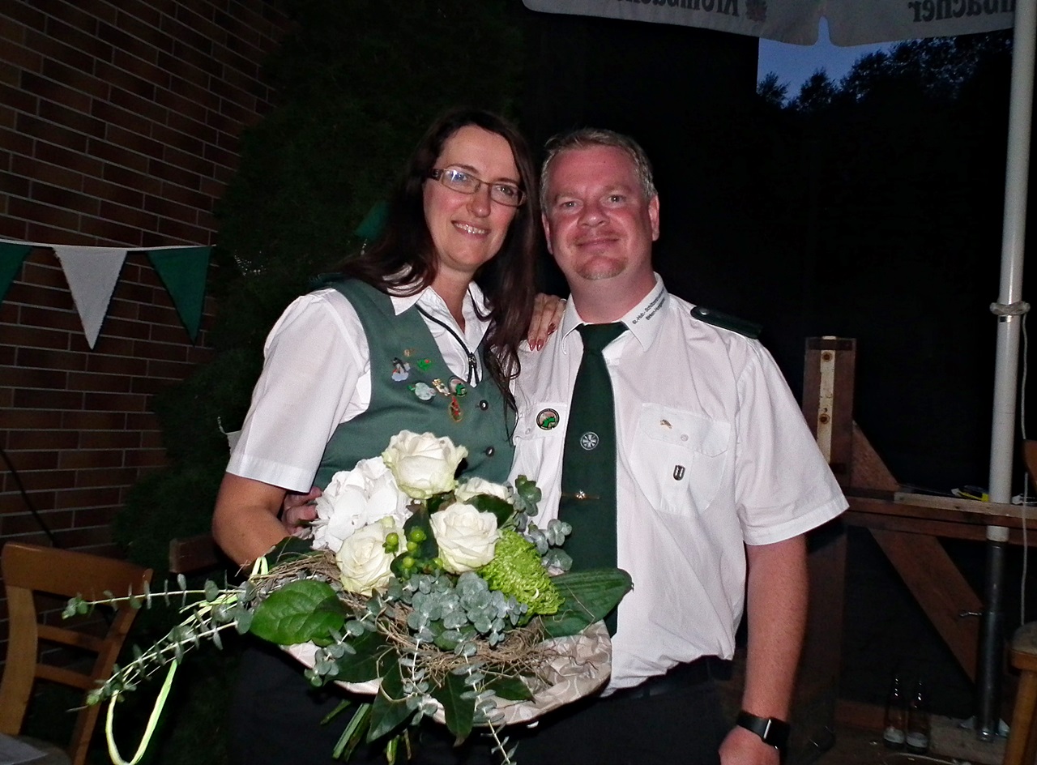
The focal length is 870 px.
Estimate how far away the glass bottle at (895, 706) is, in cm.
343.6
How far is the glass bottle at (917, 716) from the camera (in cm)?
336.5
